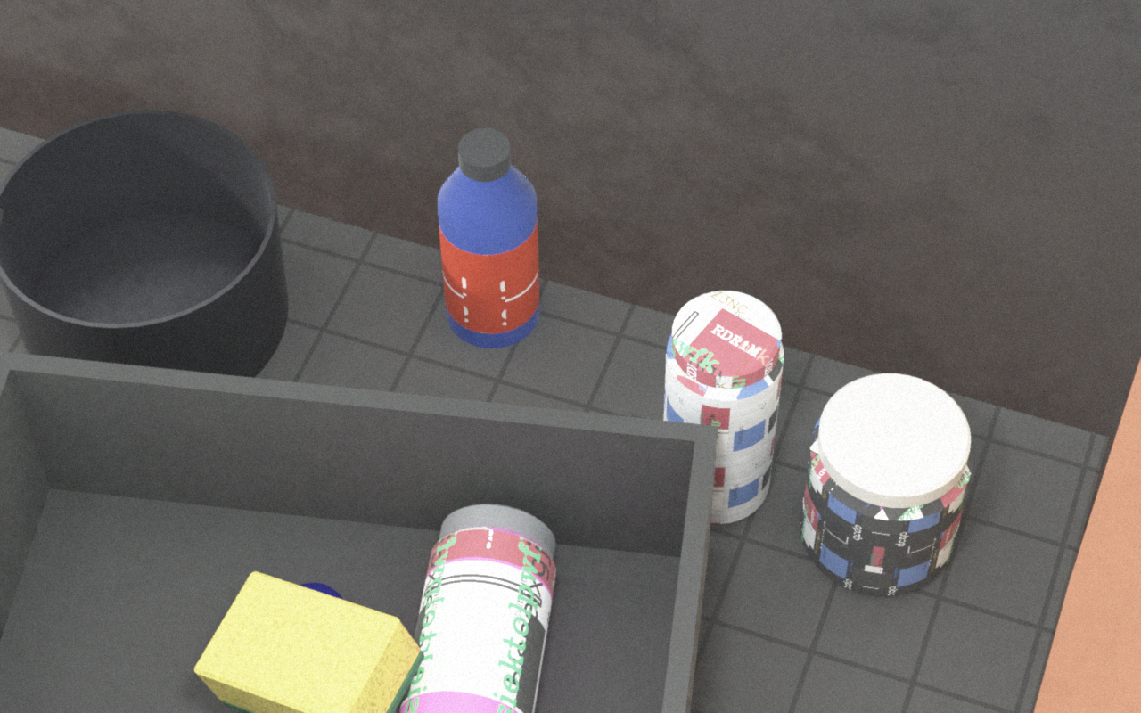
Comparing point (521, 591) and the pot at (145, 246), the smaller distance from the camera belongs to point (521, 591).
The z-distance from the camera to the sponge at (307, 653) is 1.18 m.
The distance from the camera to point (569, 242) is 1.71 m.
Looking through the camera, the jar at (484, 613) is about 1.21 m away.
